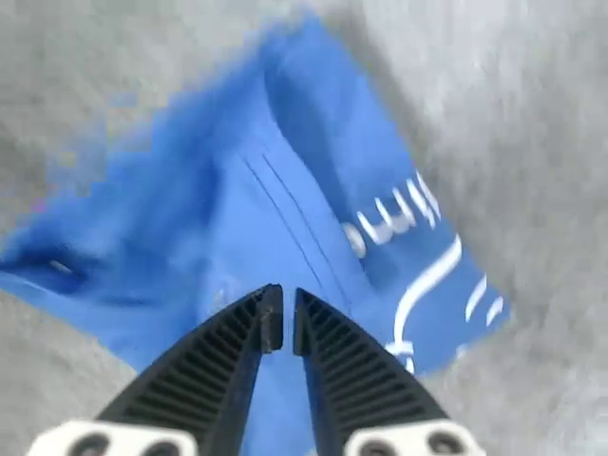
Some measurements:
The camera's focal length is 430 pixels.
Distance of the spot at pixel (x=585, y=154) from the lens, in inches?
around 7.6 inches

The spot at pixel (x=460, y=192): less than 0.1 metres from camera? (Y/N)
N

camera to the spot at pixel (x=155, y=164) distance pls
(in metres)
around 0.185 metres

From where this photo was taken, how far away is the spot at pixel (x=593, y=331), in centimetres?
around 22.5 centimetres

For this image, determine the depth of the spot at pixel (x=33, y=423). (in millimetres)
around 238 millimetres

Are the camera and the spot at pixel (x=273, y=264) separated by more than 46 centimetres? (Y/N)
N

